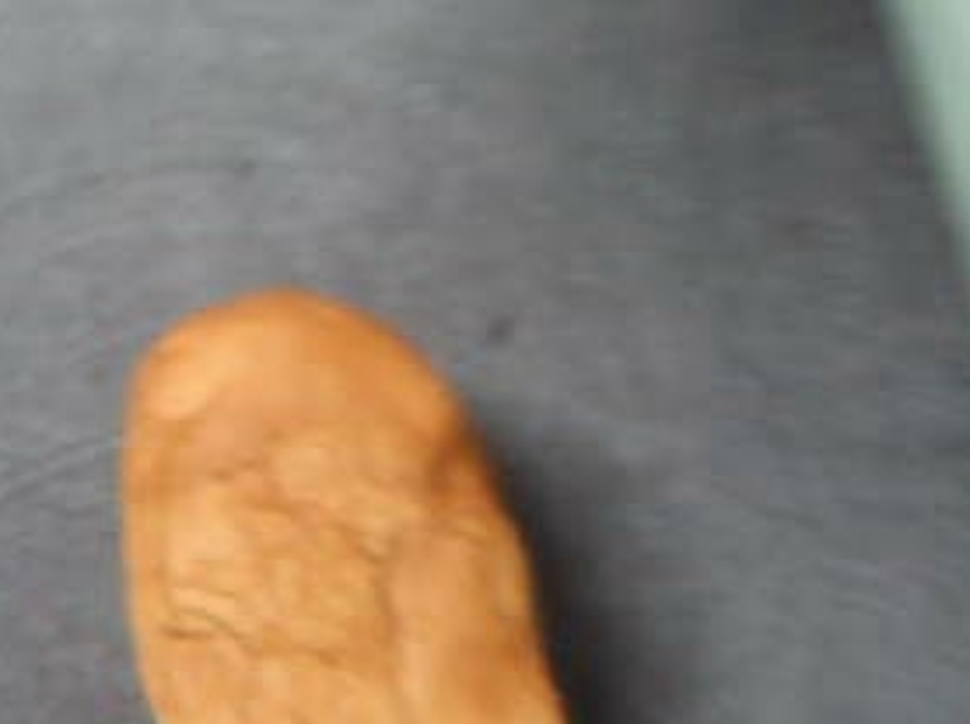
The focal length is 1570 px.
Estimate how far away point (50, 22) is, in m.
0.264
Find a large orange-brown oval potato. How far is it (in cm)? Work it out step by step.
Position in the image: (330, 606)
Opposite edges: (153, 704), (533, 609)
Span in pixels = √((533 - 153)² + (704 - 609)²) = 392 px
Actual span ≈ 4.7 cm
Depth = focal length × actual span / span in pixels = 1570 × 4.7 / 392 = 18.8 cm
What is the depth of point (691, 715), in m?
0.227
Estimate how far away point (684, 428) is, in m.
0.241
